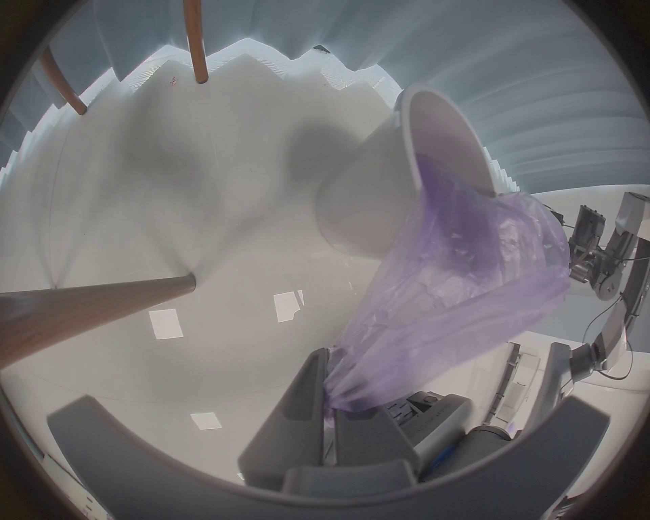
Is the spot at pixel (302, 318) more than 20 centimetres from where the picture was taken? Yes
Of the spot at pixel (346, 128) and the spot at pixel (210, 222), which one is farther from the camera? The spot at pixel (346, 128)
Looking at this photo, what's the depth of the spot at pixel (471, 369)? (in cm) 71.1 centimetres
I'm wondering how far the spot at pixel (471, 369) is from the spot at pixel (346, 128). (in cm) 128.0 centimetres
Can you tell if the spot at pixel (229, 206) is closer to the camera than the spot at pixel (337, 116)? Yes
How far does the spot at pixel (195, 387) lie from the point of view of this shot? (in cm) 24.3 centimetres
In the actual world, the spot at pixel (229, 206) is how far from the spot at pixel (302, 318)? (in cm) 24.5 centimetres
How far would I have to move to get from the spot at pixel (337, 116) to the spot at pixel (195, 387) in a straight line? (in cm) 67.0 centimetres
